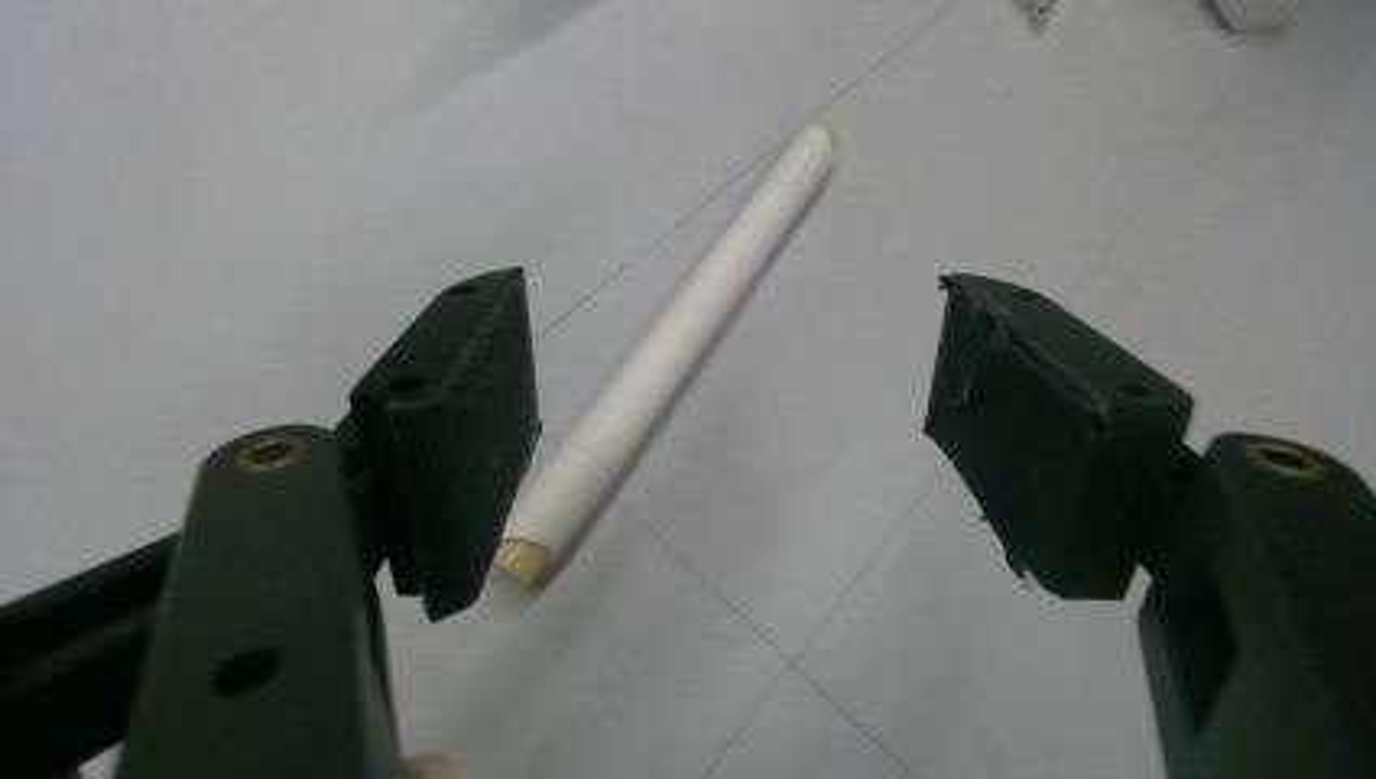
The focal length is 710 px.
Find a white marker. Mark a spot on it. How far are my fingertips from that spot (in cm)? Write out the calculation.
Where the fingertips would meet: at (719, 359), depth: about 10.8 cm
White marker: at (683, 342), depth: about 16.7 cm
Ahead = object depth - fingertip depth = 16.7 - 10.8 = 5.9 cm
Right of the fingertips: about -0.6 cm
Down from the fingertips: about -0.7 cm
Total distance = sqrt(ahead^2 + right^2 + down^2) = sqrt(5.9^2 + (-0.6)^2 + (-0.7)^2) = 6.0 cm
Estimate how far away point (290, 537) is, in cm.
6.5
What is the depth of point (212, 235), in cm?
17.7
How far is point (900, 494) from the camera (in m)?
0.161
